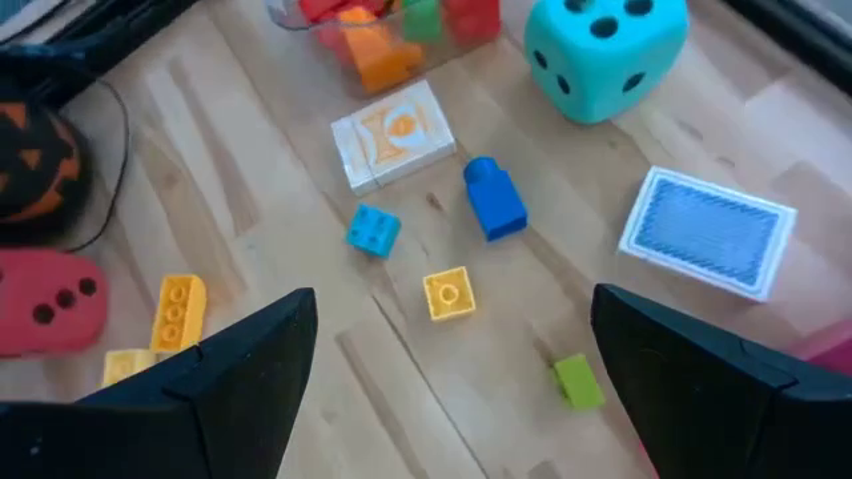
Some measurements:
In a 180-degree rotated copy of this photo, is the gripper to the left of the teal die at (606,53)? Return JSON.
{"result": "no"}
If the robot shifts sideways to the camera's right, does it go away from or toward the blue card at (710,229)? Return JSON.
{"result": "toward"}
